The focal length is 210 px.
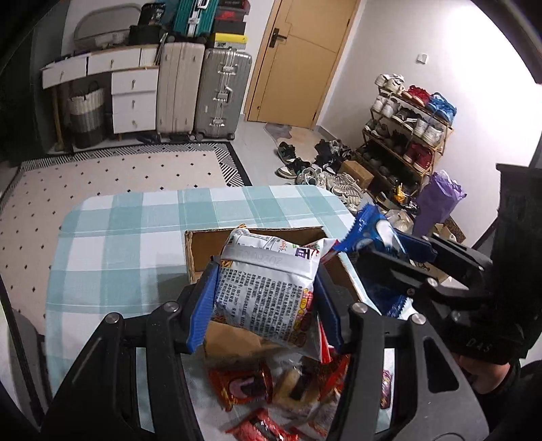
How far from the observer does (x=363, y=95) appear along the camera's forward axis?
2.001 m

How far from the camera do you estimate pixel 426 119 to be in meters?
1.251

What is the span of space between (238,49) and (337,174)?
56.24 inches

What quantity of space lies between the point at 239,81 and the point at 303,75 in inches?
42.74

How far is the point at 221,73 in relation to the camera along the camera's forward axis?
1422 mm

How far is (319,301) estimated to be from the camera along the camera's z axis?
0.090 metres

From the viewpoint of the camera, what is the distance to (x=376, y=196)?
65.14 inches

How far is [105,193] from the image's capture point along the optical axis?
3.574 feet

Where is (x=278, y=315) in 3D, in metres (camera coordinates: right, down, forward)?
(0.006, 0.050, 0.092)

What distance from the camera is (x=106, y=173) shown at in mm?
1216

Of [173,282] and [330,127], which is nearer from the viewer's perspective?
[173,282]

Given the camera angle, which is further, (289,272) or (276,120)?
(276,120)

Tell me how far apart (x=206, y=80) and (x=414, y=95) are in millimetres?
1767

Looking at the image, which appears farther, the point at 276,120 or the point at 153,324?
the point at 276,120

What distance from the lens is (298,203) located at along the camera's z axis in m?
0.620

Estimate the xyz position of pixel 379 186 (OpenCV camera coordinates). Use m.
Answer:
(1.057, -0.251, 1.720)

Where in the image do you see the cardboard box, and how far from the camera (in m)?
[210,247], 0.332 m

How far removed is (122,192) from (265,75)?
1951mm

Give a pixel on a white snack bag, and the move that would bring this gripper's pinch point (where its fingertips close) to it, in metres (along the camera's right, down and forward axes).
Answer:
[268, 291], offset (0.001, 0.003, -0.034)
